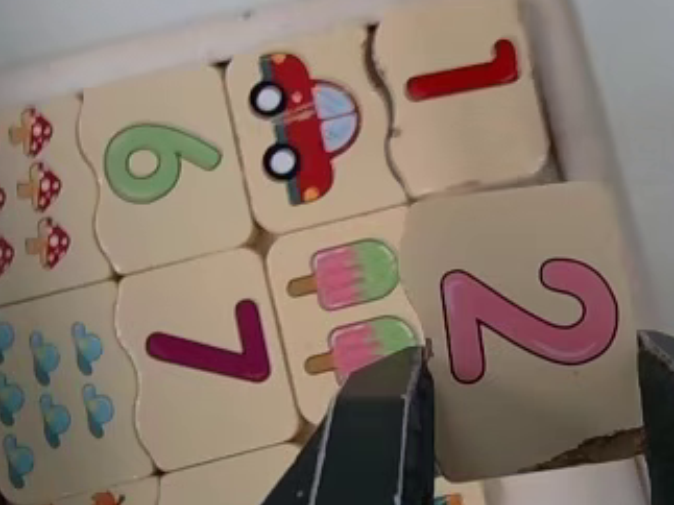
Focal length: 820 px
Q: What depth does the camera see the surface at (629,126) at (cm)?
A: It's roughly 15.0 centimeters from the lens.
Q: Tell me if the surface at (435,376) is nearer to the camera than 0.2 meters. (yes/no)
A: Yes.
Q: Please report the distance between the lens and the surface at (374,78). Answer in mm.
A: Around 154 millimeters.
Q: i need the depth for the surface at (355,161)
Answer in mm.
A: I'd say 152 millimeters.
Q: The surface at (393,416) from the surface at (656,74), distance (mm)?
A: Roughly 102 millimeters in a straight line.
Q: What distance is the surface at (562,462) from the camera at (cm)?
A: About 9.1 centimeters.
